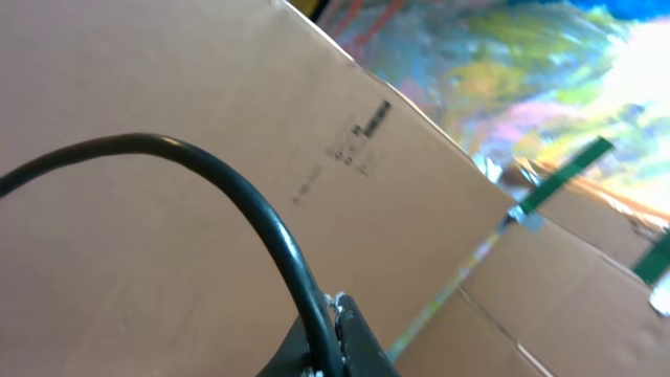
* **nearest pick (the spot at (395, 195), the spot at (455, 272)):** the spot at (395, 195)
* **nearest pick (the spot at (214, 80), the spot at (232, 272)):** the spot at (214, 80)
